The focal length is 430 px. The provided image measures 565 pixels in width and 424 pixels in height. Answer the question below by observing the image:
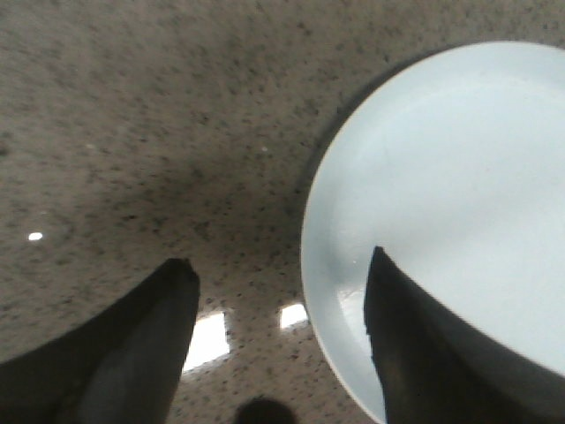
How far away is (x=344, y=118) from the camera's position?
19.7cm

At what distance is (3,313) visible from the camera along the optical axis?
7.42 inches

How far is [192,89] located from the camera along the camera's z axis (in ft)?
0.637

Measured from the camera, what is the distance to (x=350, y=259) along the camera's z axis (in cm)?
19.4

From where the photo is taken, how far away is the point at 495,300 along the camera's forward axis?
7.82 inches

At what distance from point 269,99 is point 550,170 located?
5.17 inches

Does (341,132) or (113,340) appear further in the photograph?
(341,132)

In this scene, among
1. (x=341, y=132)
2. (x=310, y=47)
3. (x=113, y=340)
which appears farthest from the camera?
(x=310, y=47)

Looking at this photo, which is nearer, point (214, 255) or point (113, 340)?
point (113, 340)

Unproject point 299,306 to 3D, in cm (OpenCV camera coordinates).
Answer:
(0.7, 5.2, 19.6)

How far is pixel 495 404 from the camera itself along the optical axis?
0.063 m

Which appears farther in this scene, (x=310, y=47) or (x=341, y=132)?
(x=310, y=47)

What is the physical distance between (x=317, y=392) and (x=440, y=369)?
132 millimetres

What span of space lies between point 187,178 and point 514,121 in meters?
0.148

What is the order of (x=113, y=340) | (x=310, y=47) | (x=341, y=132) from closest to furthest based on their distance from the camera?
1. (x=113, y=340)
2. (x=341, y=132)
3. (x=310, y=47)

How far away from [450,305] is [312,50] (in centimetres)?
13.2

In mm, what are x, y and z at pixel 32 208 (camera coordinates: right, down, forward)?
(-109, 7, 189)

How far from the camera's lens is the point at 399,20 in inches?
7.72

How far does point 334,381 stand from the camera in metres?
0.196

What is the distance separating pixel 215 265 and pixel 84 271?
5.7cm

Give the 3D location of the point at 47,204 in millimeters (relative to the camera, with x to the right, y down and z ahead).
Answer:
(-103, 5, 190)

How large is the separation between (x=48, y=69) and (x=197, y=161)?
7.5 centimetres

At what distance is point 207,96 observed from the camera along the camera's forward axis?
0.195 m
